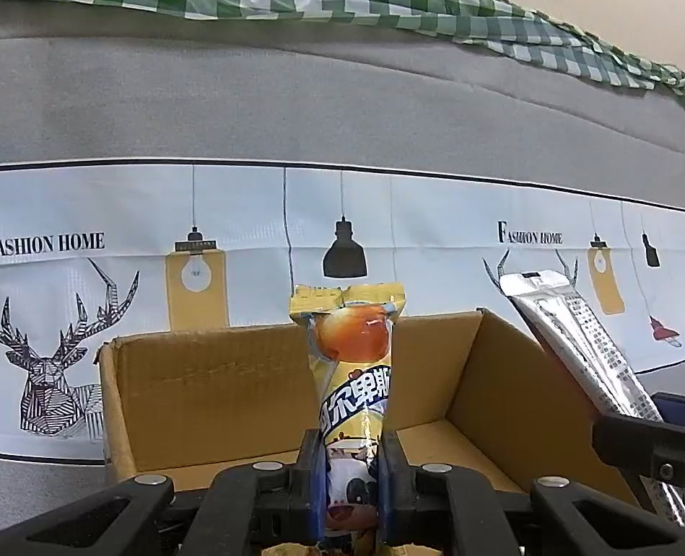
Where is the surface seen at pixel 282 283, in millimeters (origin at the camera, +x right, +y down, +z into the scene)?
(-63, 6, 563)

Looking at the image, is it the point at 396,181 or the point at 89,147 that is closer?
the point at 89,147

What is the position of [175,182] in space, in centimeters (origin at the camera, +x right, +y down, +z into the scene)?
(-16.5, -9.5, 51.0)

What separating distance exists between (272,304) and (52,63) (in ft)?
1.098

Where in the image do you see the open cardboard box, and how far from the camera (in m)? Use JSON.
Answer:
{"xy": [196, 400], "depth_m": 0.315}

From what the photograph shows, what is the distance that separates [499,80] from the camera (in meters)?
0.697

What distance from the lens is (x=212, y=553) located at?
6.7cm

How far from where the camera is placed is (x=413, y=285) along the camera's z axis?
2.107 feet

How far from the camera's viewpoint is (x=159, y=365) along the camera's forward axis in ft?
0.956

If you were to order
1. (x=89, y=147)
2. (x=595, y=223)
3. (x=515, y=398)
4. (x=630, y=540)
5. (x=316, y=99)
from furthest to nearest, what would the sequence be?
1. (x=595, y=223)
2. (x=316, y=99)
3. (x=89, y=147)
4. (x=515, y=398)
5. (x=630, y=540)

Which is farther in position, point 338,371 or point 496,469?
point 496,469

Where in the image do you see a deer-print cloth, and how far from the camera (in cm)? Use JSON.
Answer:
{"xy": [240, 234], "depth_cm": 54.5}

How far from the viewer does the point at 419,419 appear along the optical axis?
423mm

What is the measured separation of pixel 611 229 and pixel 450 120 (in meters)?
0.375

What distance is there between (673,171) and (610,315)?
18.04 inches

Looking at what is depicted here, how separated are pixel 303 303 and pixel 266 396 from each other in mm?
177

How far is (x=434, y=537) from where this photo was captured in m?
0.095

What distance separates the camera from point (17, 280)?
0.441 meters

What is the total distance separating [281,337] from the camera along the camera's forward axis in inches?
12.78
